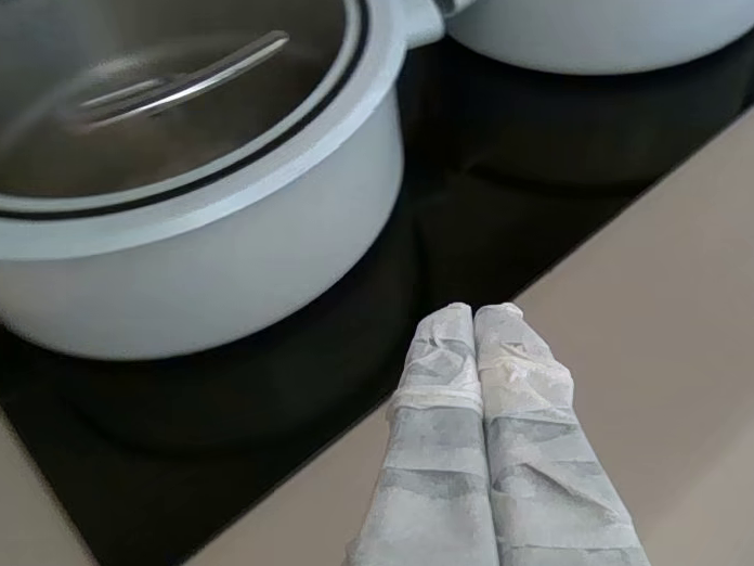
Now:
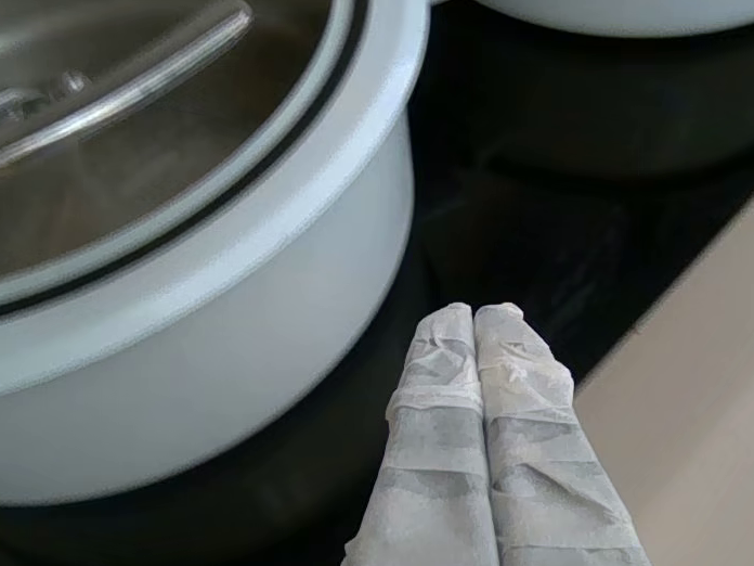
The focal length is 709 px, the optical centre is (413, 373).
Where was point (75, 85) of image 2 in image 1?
[171, 94]
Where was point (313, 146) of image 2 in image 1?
[322, 122]
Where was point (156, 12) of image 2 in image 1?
[233, 45]
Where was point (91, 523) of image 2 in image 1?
[159, 377]
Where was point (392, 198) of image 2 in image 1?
[380, 170]
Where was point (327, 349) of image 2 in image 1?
[329, 271]
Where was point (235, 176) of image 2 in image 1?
[272, 136]
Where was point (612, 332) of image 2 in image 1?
[536, 276]
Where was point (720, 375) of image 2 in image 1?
[609, 307]
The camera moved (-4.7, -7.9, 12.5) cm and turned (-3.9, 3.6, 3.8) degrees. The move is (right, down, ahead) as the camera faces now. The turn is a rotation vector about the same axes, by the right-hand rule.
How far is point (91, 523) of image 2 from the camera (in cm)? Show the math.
Same point in image 1: (159, 377)
Lens distortion: small
Without the rotation = (159, 377) rotated by (3.9, -3.6, -3.8) degrees = (106, 347)
Shift in y = 347 − 523 = -176 px
Pixels from centre = 347 − 373 = -26 px
Depth = (focal length × move down − pixels from centre × move ahead) / shift = (709 × (-7.9) − (-26) × 12.5) / (-176) = (-5601.1 − (-325)) / (-176) = -5276.1 / (-176) = 30.0 cm
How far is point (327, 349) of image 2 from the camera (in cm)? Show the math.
Same point in image 1: (329, 271)
Lens distortion: small
Without the rotation = (329, 271) rotated by (3.9, -3.6, -3.8) degrees = (274, 227)
Shift in y = 227 − 349 = -122 px
Pixels from centre = 227 − 373 = -146 px
Depth = (focal length × move down − pixels from centre × move ahead) / shift = (709 × (-7.9) − (-146) × 12.5) / (-122) = (-5601.1 − (-1825)) / (-122) = -3776.1 / (-122) = 31.0 cm
